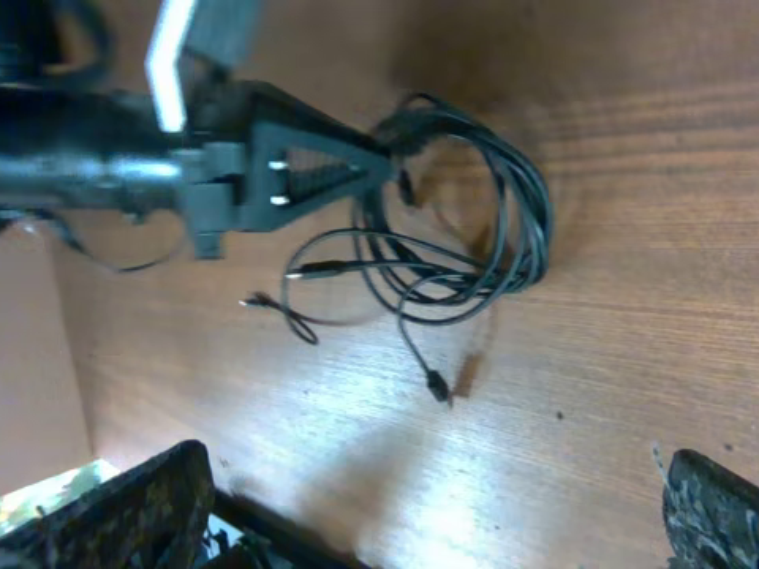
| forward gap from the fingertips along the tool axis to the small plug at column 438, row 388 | 8.5 inches. |
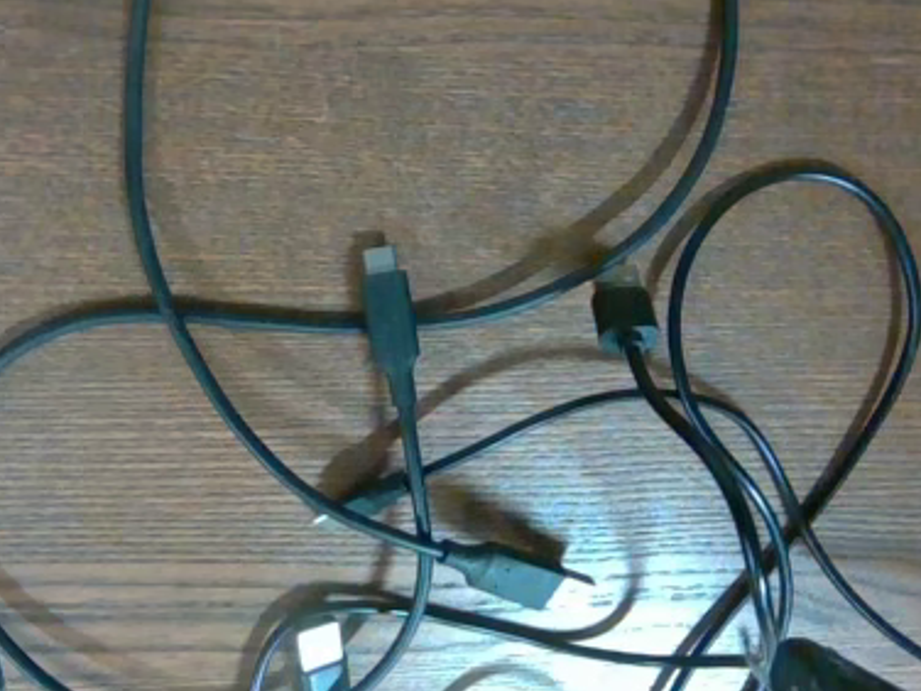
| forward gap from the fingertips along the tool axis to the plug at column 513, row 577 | 4.1 inches. |
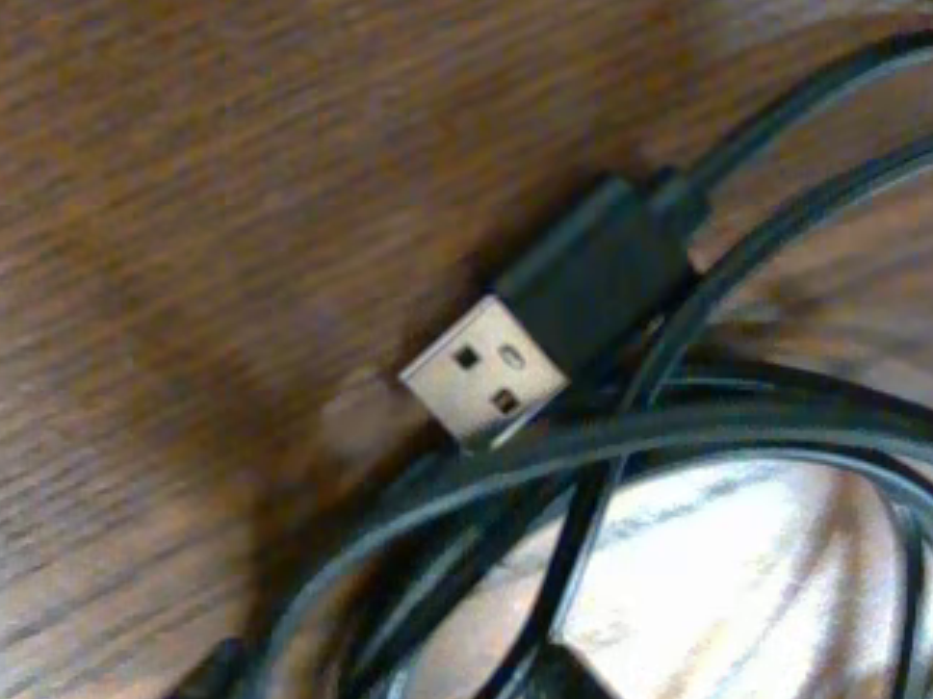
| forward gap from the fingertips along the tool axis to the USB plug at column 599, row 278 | 0.8 inches. |
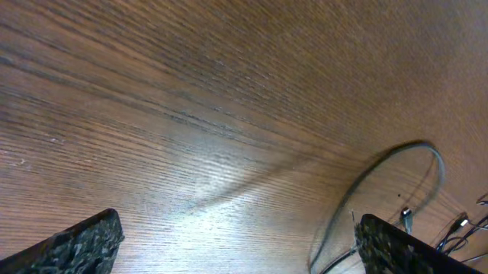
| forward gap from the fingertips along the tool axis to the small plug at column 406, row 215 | 6.4 inches. |
